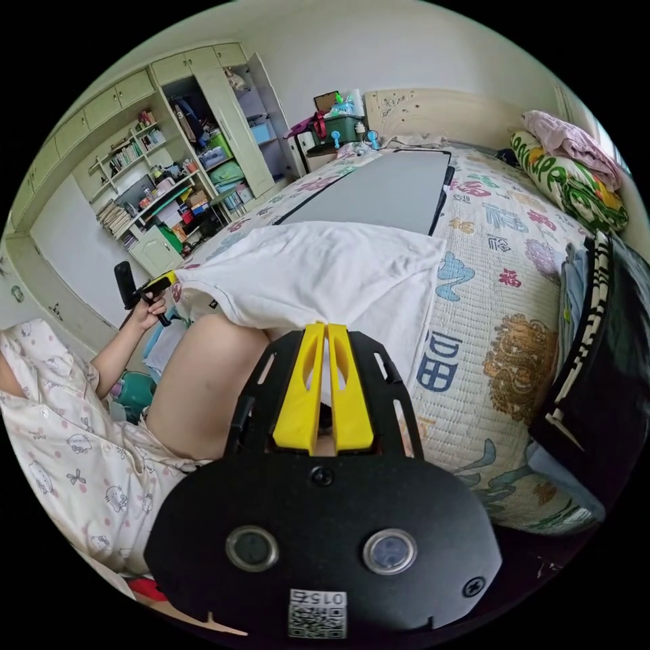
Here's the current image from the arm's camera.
Query: In terms of distance to the camera, which is greater: the surface at (325,287) or the surface at (474,393)? Format: JSON
Result: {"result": "surface at (325,287)"}
Query: Calculate the distance from the surface at (458,231) to the surface at (365,311). Answer in m. Format: JSON
Result: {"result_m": 0.742}
Query: Farther one, the surface at (458,231) or the surface at (151,359)? Format: JSON
Result: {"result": "surface at (151,359)"}
Query: Measure the straight-line distance from the surface at (334,282) to the surface at (474,393). Answer in m. Format: JSON
Result: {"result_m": 0.580}
